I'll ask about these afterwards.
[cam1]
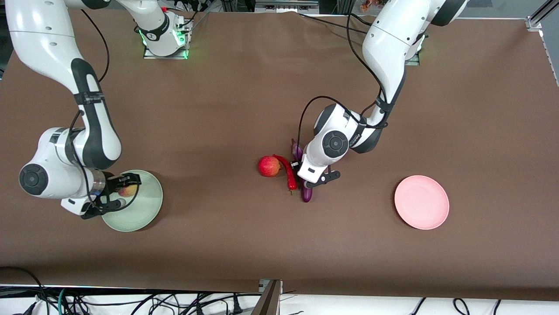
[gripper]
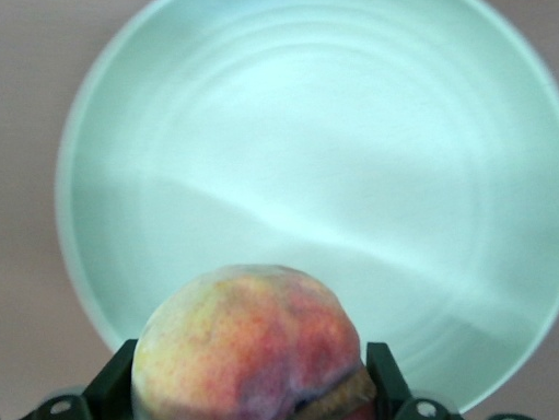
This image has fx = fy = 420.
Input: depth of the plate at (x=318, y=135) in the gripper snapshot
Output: 7.7 inches
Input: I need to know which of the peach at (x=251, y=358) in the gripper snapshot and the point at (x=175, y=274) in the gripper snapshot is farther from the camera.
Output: the point at (x=175, y=274) in the gripper snapshot
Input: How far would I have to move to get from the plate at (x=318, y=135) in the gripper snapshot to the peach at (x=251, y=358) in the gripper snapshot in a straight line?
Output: 4.5 inches
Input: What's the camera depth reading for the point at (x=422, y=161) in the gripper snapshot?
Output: 7.6 inches
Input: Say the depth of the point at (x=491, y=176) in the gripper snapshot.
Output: 7.5 inches
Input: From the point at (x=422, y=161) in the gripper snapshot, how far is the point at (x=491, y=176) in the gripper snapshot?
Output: 1.2 inches
